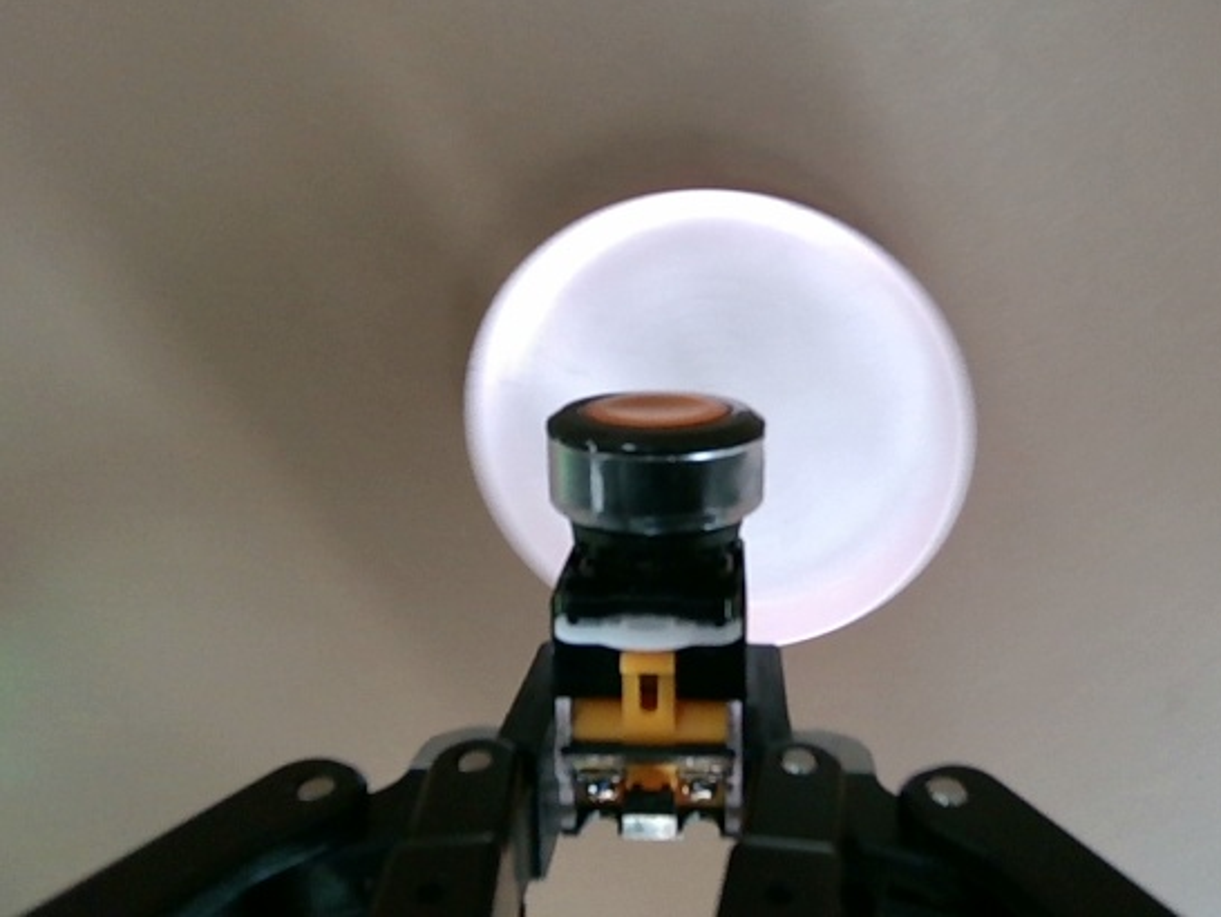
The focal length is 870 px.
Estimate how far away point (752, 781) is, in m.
0.11
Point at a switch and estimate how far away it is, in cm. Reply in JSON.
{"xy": [654, 515], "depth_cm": 12.9}
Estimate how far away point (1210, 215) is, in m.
0.29
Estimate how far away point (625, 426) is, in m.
0.14
